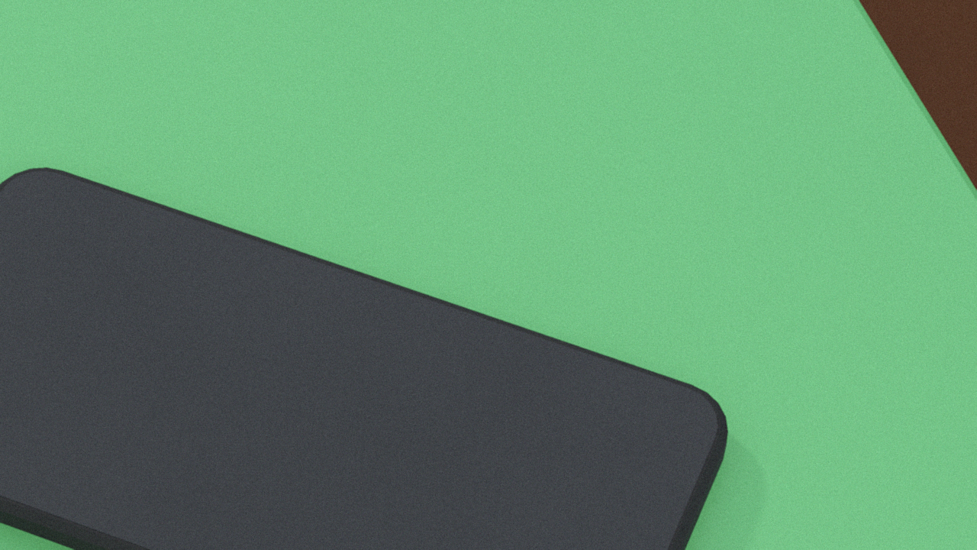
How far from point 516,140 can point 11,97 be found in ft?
0.330

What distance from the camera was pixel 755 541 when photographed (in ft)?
2.204

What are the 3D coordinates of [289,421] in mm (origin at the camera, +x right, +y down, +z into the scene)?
(-37, 27, 676)

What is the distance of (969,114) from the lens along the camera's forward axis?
175.3cm

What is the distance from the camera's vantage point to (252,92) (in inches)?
28.63

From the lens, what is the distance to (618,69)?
73.1 centimetres

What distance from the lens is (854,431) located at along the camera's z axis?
0.685 metres

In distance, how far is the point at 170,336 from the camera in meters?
0.686

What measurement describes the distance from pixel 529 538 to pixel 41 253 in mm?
111

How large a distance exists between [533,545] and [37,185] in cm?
12.3

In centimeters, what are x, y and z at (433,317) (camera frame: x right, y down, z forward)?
(-1.0, 0.8, 68.8)

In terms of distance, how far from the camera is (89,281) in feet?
2.272

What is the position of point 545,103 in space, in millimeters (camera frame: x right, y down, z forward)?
(11, -34, 726)

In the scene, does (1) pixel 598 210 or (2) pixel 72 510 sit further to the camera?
(1) pixel 598 210

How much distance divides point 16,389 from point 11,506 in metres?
0.025

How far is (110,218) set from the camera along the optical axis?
0.700m

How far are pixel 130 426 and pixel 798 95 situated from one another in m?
0.152

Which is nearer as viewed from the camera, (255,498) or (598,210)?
(255,498)

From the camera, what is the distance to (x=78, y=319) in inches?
27.08

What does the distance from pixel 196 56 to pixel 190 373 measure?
80mm
